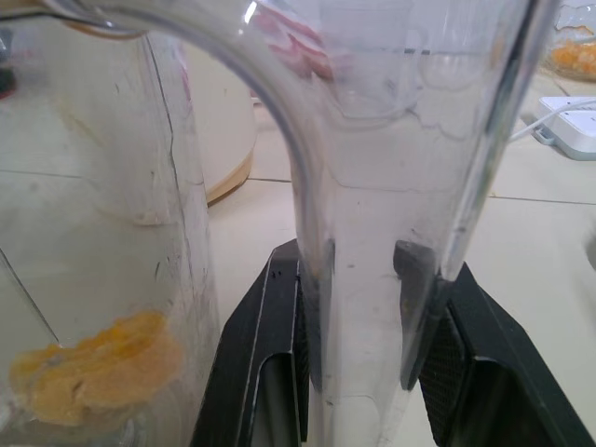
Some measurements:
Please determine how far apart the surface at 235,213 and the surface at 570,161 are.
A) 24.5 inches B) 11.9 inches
B)
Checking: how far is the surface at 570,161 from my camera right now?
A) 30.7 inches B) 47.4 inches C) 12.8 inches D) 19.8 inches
C)
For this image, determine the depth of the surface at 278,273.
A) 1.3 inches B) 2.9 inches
B)
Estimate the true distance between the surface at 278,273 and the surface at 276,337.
0.5 inches
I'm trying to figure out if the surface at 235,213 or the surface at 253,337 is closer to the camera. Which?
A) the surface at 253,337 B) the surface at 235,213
A)
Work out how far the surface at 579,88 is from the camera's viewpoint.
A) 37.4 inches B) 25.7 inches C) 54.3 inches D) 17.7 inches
D)
